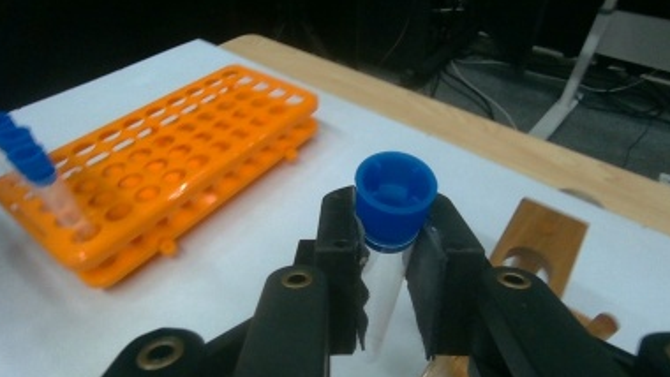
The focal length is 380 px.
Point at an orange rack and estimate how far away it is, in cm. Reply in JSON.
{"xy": [159, 166], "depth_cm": 29.7}
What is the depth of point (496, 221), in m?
0.314
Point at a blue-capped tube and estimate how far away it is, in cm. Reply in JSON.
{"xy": [395, 180], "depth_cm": 8.8}
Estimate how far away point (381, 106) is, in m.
0.473
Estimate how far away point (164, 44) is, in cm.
116.6
